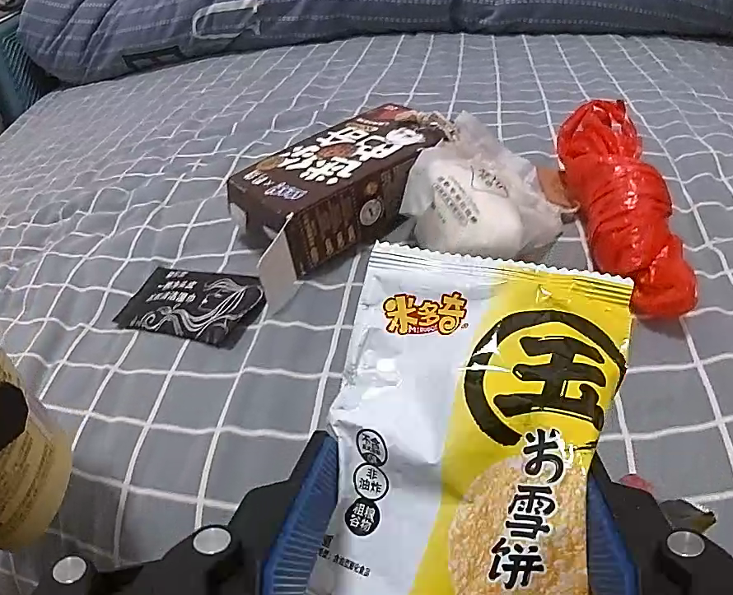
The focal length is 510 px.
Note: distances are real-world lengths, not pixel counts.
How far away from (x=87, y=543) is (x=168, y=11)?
0.933 metres

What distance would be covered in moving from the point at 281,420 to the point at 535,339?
14.8 cm

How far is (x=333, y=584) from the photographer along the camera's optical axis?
0.348 ft

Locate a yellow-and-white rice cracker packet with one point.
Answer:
[483,443]

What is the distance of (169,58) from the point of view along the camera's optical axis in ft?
2.924

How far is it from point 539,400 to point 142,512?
19.7 centimetres

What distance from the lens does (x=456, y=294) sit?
12.9cm

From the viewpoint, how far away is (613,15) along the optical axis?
0.665 meters

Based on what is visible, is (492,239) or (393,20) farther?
(393,20)

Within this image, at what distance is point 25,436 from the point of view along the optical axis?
0.148m

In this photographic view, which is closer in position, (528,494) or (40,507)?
(528,494)

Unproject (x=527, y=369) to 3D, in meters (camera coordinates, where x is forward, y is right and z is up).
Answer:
(0.110, 0.036, -0.016)

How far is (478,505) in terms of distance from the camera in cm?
9.9

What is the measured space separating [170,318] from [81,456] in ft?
0.347

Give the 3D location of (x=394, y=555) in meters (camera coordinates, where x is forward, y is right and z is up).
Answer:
(0.103, 0.005, -0.058)

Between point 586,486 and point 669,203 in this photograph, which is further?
point 669,203

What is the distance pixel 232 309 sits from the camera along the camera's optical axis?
30.3cm

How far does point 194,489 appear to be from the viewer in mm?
211
